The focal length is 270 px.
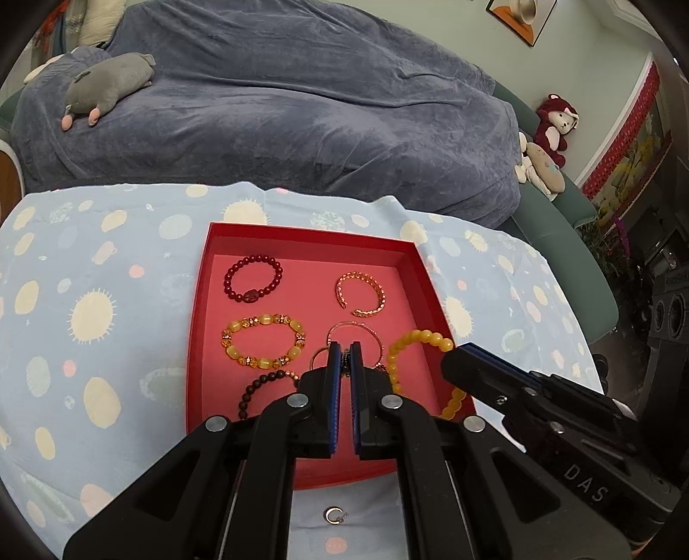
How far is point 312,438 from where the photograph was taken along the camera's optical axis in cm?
6.7

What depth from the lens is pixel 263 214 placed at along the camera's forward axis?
0.339 metres

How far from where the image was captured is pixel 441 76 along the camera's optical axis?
1026mm

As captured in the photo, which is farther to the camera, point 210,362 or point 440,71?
point 440,71

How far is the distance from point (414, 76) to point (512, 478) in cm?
143.0

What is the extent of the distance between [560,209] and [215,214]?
2.022 metres

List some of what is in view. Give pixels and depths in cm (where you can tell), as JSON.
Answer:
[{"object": "dark brown bracelet", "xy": [262, 387]}, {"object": "gold open cuff", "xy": [380, 293], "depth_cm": 31.4}, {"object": "red tray", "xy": [302, 234], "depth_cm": 28.1}, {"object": "blue-grey cover", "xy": [302, 107], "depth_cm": 74.9}, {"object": "grey plush toy", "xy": [107, 84]}, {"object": "yellow bead bracelet", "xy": [416, 335]}]

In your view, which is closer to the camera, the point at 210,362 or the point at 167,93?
the point at 210,362

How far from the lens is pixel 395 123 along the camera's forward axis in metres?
0.958

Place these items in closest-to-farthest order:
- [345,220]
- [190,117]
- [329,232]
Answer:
[329,232]
[345,220]
[190,117]

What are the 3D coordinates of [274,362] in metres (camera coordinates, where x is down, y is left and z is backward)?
(0.074, 0.063, -0.224)

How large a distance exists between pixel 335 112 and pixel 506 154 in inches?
35.31

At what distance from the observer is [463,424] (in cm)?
6.4

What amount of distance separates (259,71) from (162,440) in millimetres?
1185

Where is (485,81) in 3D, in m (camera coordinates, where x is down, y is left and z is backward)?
(-1.237, -0.872, -1.132)

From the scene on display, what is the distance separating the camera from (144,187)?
30.0cm

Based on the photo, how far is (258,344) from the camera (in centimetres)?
23.4

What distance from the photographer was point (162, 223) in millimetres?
276
